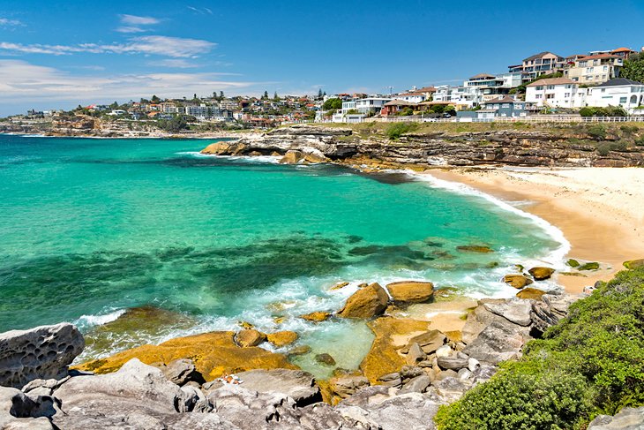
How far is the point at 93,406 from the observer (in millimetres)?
8750

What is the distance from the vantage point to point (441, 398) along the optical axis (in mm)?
12359

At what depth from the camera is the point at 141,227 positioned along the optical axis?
3578 centimetres

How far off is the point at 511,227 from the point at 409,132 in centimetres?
4818

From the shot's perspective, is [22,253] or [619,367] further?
[22,253]

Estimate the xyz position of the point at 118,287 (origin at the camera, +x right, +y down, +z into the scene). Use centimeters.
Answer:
(-1201, 427, 2378)

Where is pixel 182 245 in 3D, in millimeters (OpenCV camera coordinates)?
(-10790, 2315, 31062)

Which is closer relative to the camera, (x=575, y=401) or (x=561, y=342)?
(x=575, y=401)

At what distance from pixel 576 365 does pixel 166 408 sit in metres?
9.98

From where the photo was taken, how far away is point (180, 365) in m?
14.4

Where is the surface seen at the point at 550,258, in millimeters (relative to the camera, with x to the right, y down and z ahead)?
(15577, 2941, 27391)

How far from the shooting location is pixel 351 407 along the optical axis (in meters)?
10.9

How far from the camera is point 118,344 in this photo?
18016 mm

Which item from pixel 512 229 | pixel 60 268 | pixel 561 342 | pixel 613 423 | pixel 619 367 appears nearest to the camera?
pixel 613 423

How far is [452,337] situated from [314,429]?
1059 cm

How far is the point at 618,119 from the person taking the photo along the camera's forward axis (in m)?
68.3

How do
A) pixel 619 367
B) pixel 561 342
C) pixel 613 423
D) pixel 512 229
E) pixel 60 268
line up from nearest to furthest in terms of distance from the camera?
pixel 613 423
pixel 619 367
pixel 561 342
pixel 60 268
pixel 512 229

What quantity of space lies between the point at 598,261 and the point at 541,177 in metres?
32.1

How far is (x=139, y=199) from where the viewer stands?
48.3m

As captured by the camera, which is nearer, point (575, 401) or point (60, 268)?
point (575, 401)

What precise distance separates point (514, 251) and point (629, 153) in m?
45.6

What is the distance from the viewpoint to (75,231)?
1342 inches

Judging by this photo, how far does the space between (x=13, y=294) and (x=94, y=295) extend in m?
4.41
